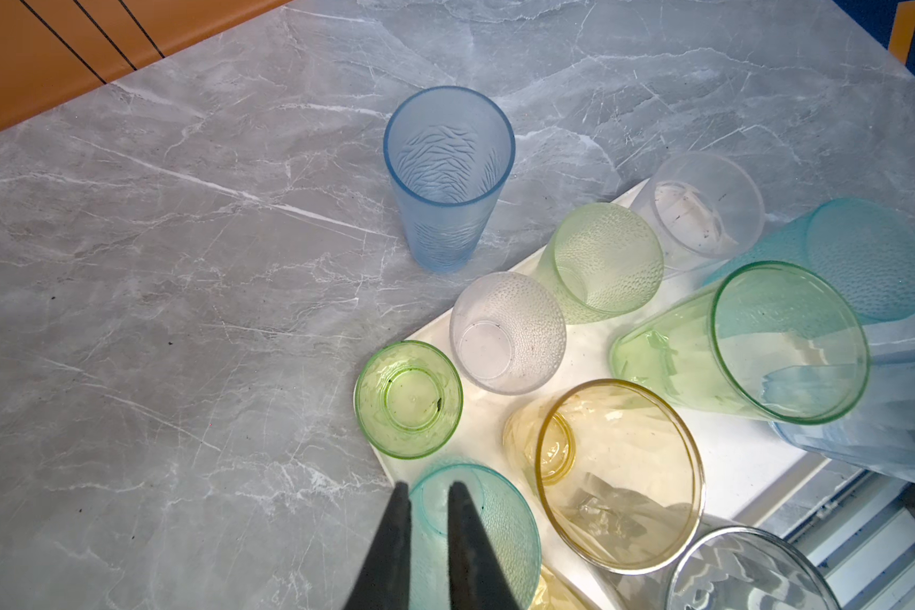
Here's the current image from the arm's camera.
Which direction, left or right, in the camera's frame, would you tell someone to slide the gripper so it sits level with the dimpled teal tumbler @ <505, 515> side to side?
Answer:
Right.
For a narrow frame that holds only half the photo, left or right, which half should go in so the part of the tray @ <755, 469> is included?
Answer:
Right.
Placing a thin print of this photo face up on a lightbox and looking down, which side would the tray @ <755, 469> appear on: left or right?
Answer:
Right.
